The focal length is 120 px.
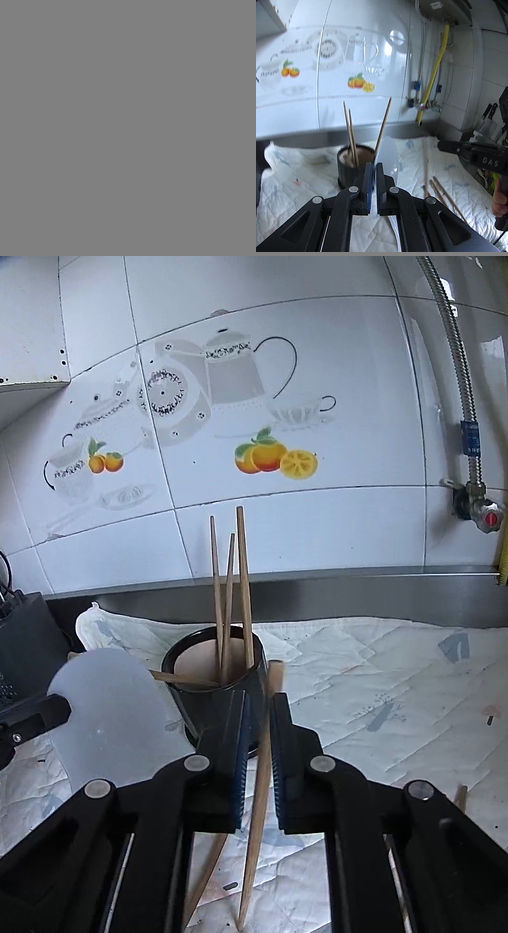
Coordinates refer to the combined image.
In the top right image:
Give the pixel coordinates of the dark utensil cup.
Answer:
(347, 163)

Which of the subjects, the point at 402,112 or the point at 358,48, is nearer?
the point at 358,48

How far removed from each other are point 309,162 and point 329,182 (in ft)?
0.387

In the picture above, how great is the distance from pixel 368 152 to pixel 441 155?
37.4 centimetres

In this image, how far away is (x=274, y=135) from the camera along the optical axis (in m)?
0.287

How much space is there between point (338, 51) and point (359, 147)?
1.028 feet

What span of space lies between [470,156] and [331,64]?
0.406 metres

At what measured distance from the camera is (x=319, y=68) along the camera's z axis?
11.98 inches

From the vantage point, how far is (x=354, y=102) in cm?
41.0

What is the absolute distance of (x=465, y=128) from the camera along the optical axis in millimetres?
598

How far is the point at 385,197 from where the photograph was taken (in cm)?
7.3

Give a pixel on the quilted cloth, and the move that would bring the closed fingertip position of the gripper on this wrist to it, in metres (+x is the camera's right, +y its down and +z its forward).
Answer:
(297, 174), offset (-0.268, 0.110, 0.166)

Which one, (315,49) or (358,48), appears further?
(358,48)

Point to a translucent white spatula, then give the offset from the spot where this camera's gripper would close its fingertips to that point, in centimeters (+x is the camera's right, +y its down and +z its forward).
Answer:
[386, 155], offset (1.3, -0.7, 2.3)

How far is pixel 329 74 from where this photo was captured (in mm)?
329

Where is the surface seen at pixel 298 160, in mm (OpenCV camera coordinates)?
(-291, 117, 330)

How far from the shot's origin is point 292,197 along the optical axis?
0.214m

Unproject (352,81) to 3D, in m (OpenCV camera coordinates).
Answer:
(-0.098, -0.152, 0.375)

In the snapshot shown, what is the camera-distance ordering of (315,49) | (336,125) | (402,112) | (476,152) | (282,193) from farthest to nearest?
(402,112) > (336,125) > (315,49) > (282,193) > (476,152)

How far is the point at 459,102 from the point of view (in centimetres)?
55.8
